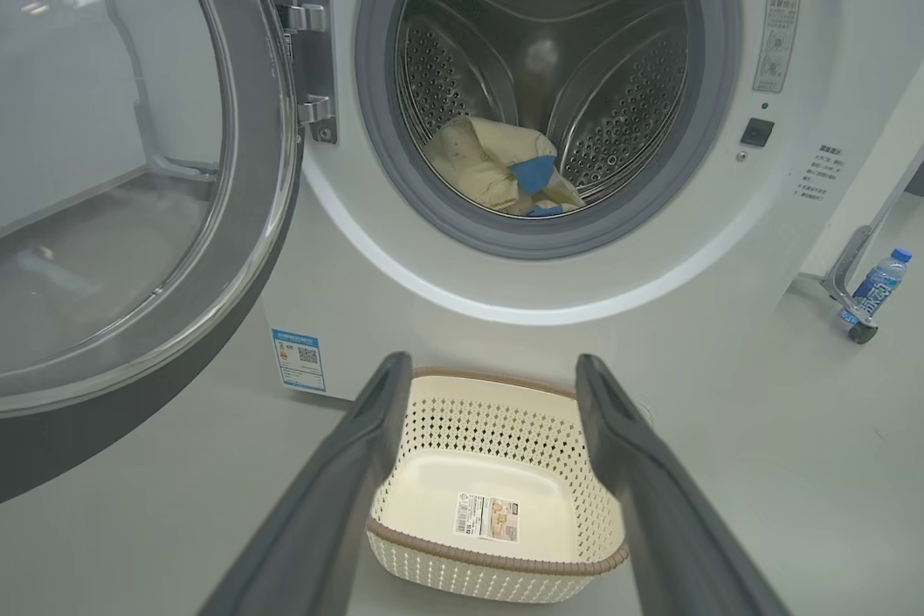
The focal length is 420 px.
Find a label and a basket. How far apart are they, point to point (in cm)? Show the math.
Label: pixel (296, 346), depth ≈ 57.5 cm
Basket: pixel (494, 521), depth ≈ 52.5 cm
Difference across the image ≈ 34.3 cm
Depth difference = 57.5 - 52.5 = 5.0 cm
Total distance = √(difference across the image² + depth difference²) = √(34.3² + 5.0²) = 34.7 cm
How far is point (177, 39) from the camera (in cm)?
24.3
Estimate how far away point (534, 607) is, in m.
0.456
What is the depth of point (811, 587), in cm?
51.2
